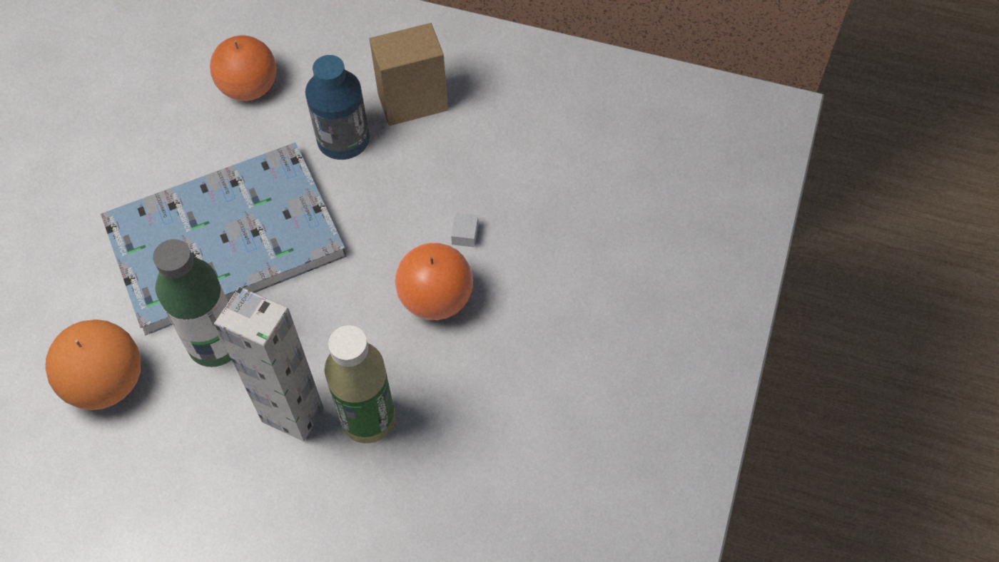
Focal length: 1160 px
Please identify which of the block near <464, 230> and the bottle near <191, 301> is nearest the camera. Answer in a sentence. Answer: Between the bottle near <191, 301> and the block near <464, 230>, the nearer to the camera turns out to be the bottle.
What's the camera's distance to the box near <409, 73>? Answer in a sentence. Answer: The box near <409, 73> lies at roughly 45.0 inches from the camera.
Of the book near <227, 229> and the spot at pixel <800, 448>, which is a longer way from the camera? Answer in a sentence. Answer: Between the spot at pixel <800, 448> and the book near <227, 229>, the one that lies farther from the camera is the spot at pixel <800, 448>.
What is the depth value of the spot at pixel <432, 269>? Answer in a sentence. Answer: From the viewpoint of this photo, the spot at pixel <432, 269> is 41.1 inches away.
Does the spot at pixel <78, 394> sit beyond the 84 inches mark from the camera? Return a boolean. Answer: false
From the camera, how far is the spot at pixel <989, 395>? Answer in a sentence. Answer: The range from the camera to the spot at pixel <989, 395> is 67.6 inches.
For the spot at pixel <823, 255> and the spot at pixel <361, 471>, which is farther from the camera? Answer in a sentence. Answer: Depth comparison of the spot at pixel <823, 255> and the spot at pixel <361, 471>: the farther is the spot at pixel <823, 255>.
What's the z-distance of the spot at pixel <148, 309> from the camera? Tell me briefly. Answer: The spot at pixel <148, 309> sits 42.6 inches from the camera.
